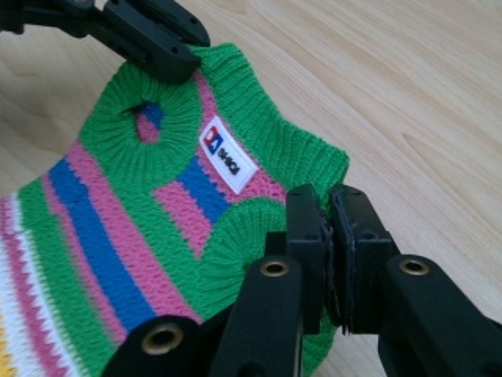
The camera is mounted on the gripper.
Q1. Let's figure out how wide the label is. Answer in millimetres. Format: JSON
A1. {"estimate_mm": 13}

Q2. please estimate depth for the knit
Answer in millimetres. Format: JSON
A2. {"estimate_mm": 156}

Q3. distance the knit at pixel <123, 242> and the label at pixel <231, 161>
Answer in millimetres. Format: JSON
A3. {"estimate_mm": 65}

